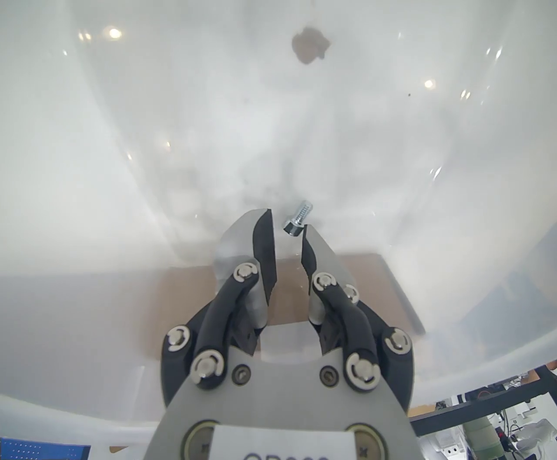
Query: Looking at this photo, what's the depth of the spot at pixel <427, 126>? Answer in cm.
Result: Around 10.6 centimetres.
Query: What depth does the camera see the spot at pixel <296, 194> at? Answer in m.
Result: 0.123 metres from the camera.
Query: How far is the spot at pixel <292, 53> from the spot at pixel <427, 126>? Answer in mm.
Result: Best guess: 80 millimetres.
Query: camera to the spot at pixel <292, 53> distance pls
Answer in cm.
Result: 7.8 centimetres or so.
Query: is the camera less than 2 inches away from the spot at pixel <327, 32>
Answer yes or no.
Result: No
